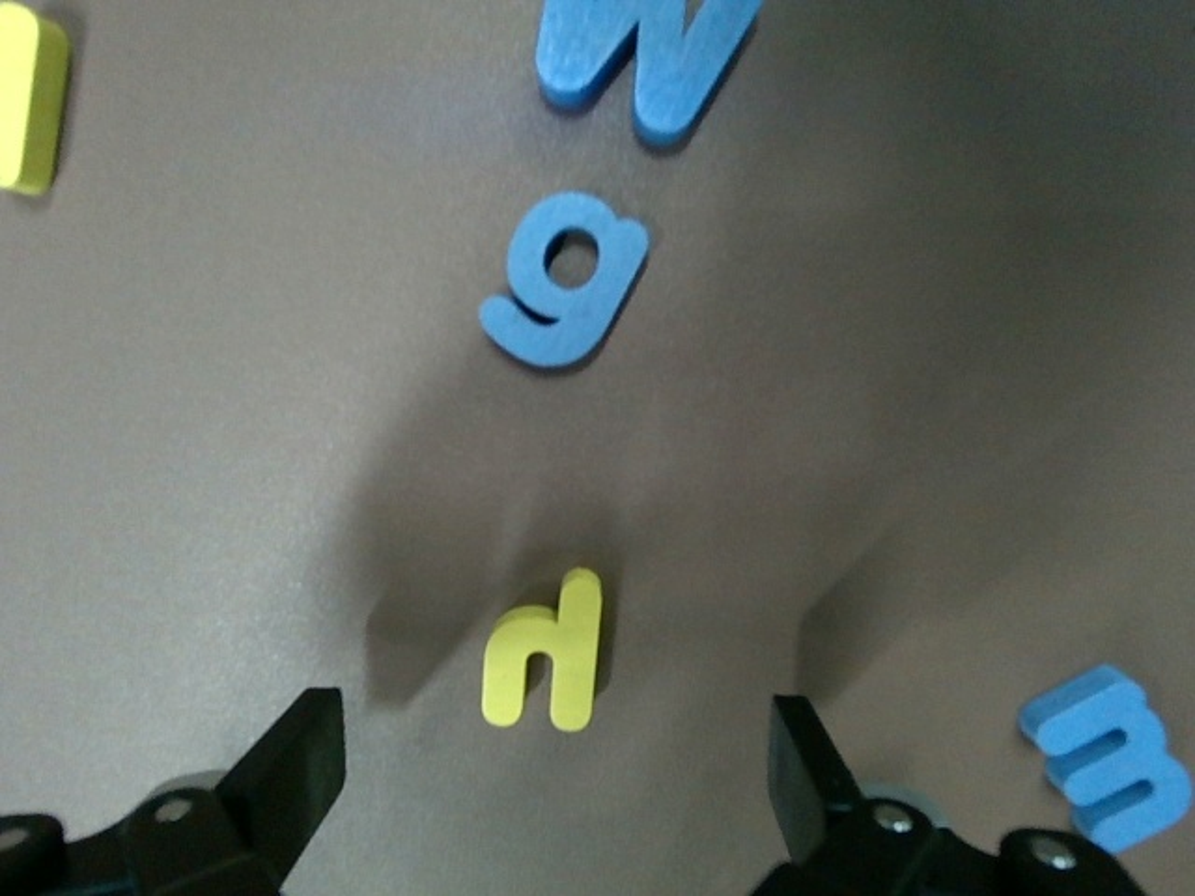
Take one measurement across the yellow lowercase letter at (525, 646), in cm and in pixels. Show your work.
Real span ≈ 2.3 cm
Edge pixels: (486, 643), (597, 652)
Apparent span = √((597 - 486)² + (652 - 643)²) = 111 px
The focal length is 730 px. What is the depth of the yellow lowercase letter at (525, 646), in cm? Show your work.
Depth = focal length × real span / apparent span = 730 × 2.3 / 111 = 15.1 cm
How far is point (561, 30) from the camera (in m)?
0.127
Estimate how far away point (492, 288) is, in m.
0.141
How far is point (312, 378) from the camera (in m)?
0.144
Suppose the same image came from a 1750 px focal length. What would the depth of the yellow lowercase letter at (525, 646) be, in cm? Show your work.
Depth = focal length × real span / apparent span = 1750 × 2.3 / 111 = 36.3 cm
